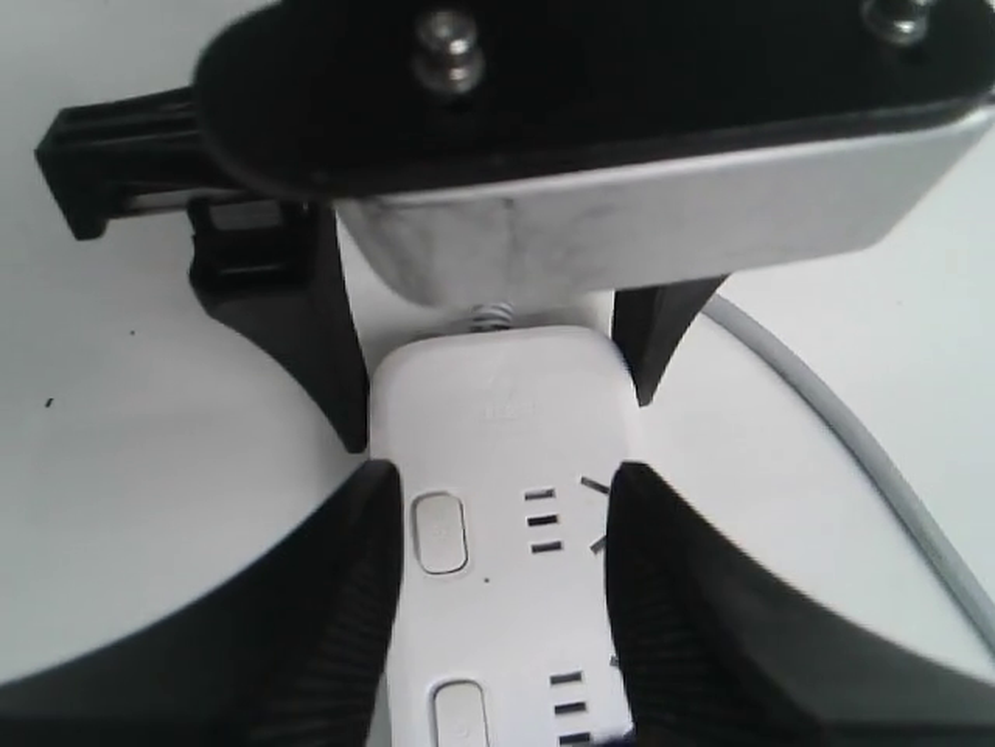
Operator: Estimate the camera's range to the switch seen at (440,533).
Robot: 7 inches
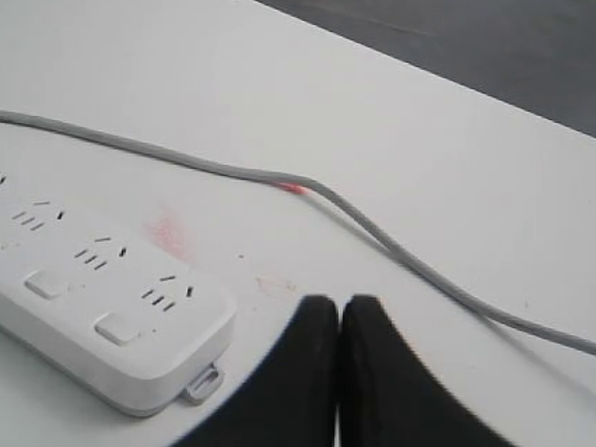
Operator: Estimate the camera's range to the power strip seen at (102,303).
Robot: 12 inches
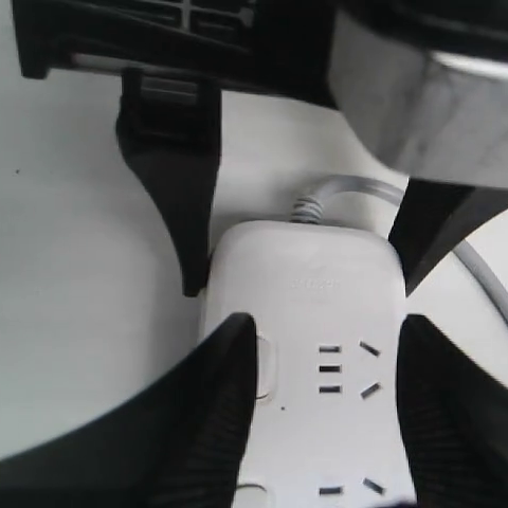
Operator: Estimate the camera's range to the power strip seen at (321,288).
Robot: 7 inches
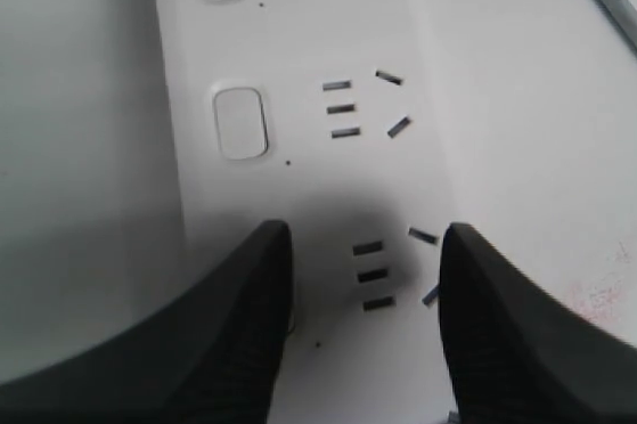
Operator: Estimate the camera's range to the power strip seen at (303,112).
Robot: 5 inches
